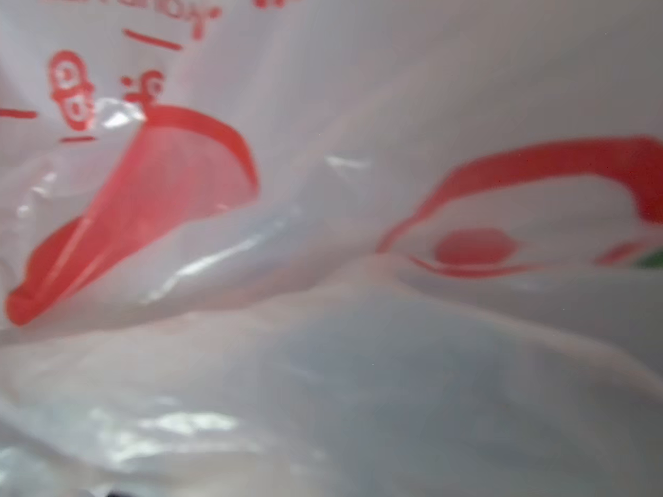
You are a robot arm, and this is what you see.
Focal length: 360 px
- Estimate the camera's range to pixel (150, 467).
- roughly 5.4 inches
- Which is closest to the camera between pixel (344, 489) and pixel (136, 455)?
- pixel (344, 489)
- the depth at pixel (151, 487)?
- roughly 2.9 inches
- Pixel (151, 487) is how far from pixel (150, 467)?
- roughly 3.2 inches
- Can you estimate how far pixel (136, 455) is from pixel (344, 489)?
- roughly 4.0 inches
